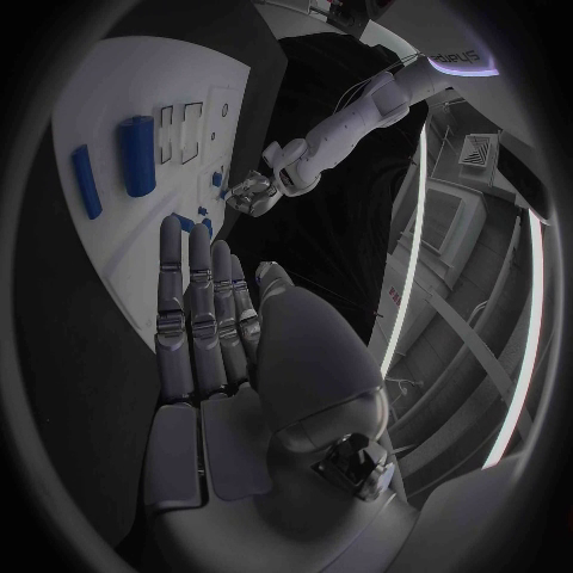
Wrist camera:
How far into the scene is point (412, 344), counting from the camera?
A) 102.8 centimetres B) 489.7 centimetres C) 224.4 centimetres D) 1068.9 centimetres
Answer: C
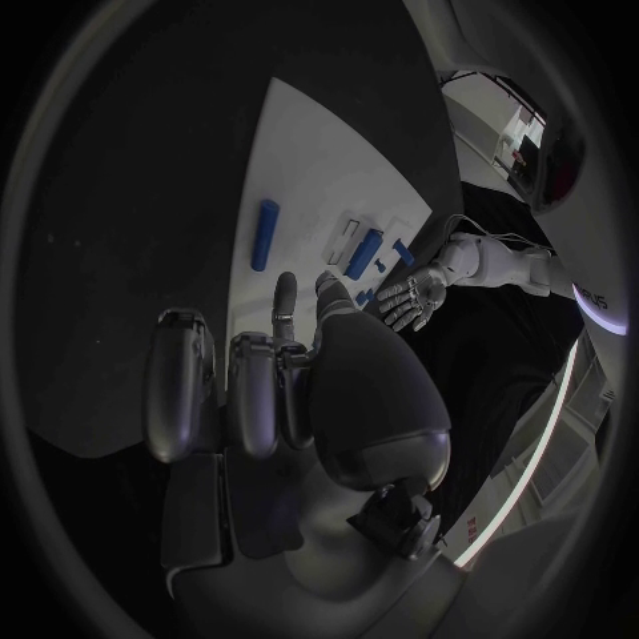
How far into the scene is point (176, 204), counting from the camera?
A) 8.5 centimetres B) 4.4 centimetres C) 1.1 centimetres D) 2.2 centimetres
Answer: A
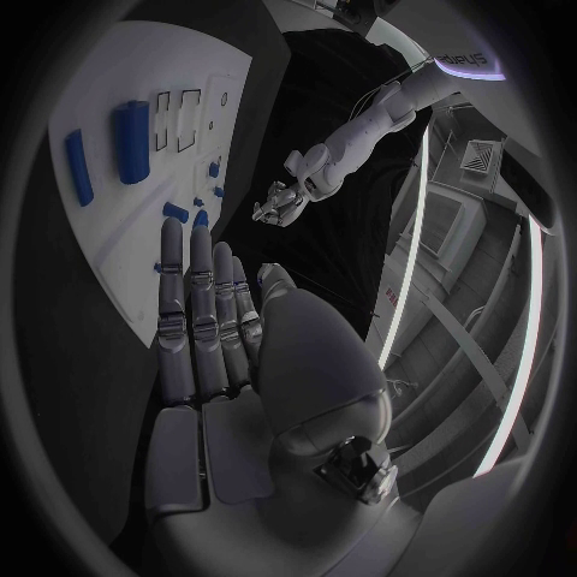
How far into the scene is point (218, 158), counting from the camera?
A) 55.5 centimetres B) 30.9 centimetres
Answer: B
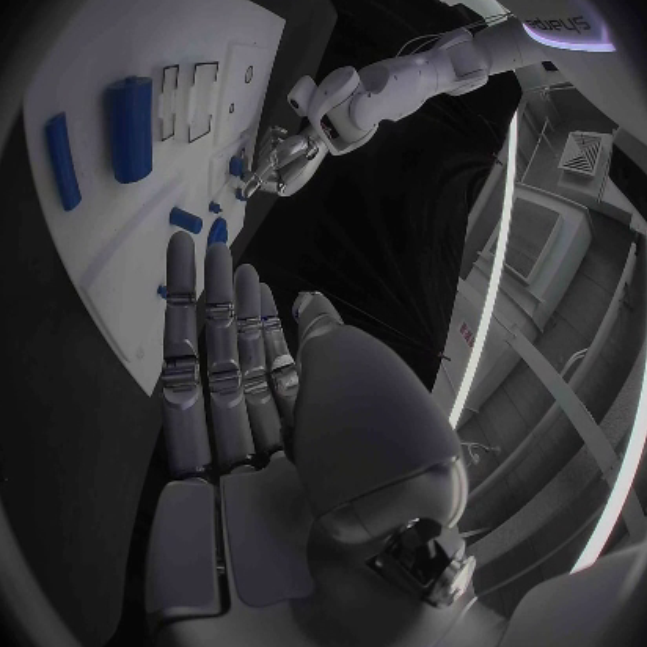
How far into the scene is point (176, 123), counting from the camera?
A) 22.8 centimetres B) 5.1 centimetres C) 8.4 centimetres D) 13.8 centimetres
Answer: D
